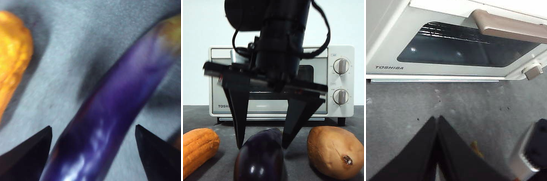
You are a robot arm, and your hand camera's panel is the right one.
1. pointing at the oven near (384, 24): required horizontal and vertical move
Use a full sentence.
Aiming the tool tip at the oven near (384, 24) without moving forward requires 5.5 cm to the left and 1.9 cm up.
2. What distance along the pointing axis separates the jaws from the oven near (384, 24)? Use a full sentence.
The oven near (384, 24) lies ahead of the gripper tips, along the gripper axis, by 14.9 cm.
